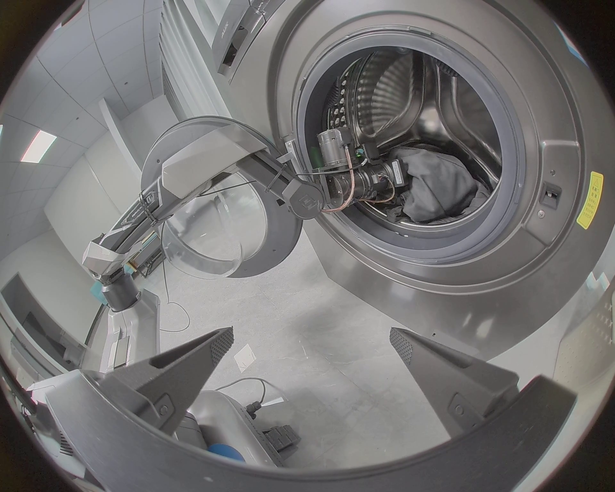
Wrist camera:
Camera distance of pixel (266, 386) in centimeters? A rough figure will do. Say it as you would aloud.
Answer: Forty-four centimetres
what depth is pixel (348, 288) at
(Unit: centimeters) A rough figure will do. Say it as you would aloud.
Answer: Sixty centimetres
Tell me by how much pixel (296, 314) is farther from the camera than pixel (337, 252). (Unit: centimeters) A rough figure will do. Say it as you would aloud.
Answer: Seventeen centimetres
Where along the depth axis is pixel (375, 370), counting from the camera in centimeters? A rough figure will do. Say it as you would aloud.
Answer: Thirty-eight centimetres
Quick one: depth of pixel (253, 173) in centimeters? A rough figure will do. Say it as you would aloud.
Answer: Twenty-one centimetres
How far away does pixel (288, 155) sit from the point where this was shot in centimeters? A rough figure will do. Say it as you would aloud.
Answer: Thirty-one centimetres
